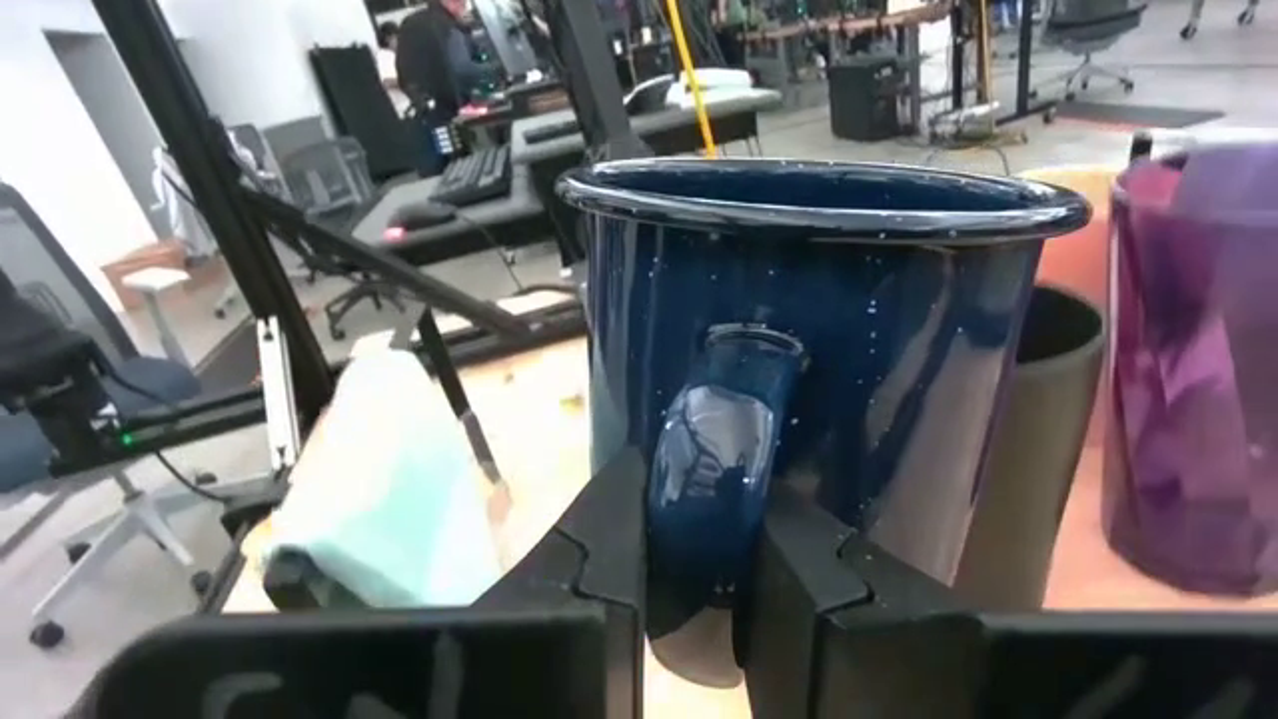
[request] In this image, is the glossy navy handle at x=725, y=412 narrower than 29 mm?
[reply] yes
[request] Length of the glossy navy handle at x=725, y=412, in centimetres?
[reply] about 4.0 cm
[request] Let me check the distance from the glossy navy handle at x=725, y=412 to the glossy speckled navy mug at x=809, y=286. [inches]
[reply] about 0.9 in
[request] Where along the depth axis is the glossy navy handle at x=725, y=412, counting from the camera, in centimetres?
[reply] about 8.5 cm
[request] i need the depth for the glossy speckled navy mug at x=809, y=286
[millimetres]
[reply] about 94 mm
